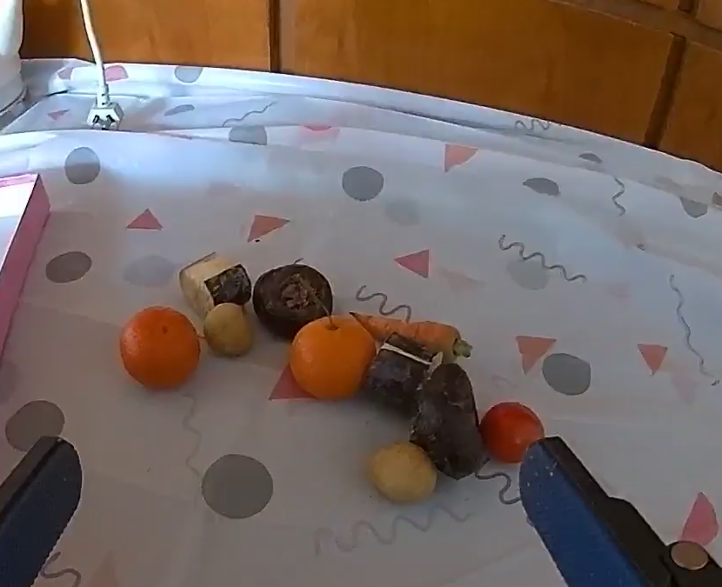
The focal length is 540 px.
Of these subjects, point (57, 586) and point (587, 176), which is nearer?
point (57, 586)

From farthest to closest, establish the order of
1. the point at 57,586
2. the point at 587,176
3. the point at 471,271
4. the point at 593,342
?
the point at 587,176 > the point at 471,271 > the point at 593,342 > the point at 57,586

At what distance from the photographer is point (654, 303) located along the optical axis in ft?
1.088

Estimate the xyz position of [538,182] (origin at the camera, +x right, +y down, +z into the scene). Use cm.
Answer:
(13.8, -8.4, 39.2)

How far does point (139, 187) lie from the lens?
14.66 inches

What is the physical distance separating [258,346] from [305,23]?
13.58 inches

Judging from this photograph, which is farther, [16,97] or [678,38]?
[16,97]

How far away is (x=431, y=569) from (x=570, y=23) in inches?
17.78

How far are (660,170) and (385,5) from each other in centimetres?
31.1

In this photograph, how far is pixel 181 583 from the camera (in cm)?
17.7

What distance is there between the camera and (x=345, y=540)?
0.666 feet

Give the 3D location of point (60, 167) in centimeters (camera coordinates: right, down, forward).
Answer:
(-23.6, -10.0, 36.8)

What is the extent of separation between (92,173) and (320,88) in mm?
228

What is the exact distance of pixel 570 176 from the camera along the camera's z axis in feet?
1.285

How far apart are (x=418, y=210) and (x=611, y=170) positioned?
215 millimetres

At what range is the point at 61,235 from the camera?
0.323 meters

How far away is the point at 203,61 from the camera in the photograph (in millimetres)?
505

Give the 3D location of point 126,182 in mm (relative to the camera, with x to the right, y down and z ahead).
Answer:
(-178, -85, 374)

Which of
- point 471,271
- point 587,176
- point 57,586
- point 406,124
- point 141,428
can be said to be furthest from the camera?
point 406,124

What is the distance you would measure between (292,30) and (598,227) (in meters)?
0.337

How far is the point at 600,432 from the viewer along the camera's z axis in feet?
0.844

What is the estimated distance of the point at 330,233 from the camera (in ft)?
1.174

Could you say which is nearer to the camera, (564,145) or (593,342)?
(593,342)
